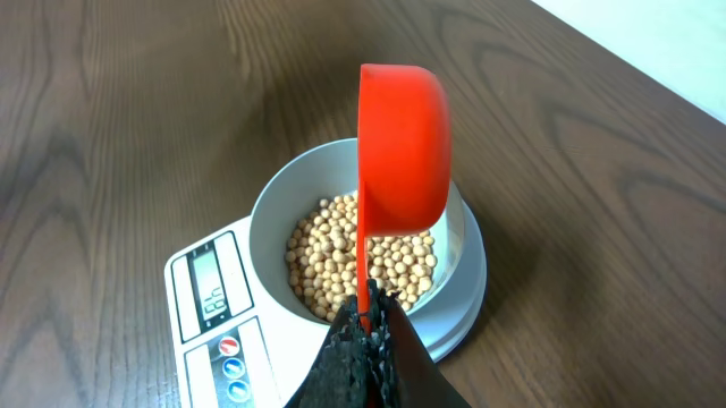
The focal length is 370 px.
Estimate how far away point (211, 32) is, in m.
0.49
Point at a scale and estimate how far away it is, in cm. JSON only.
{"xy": [245, 343], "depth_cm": 23.6}
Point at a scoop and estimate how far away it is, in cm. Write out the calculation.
Pixel: (404, 136)
Endpoints: (358, 190), (447, 191)
Apparent span = √((447 − 358)² + (191 − 190)²) = 89 px
Actual span ≈ 2.6 cm
Depth = focal length × actual span / apparent span = 370 × 2.6 / 89 = 10.8 cm
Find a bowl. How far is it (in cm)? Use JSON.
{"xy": [319, 176], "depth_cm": 24.4}
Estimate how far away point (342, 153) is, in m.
0.24
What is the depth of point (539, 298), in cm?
24.9
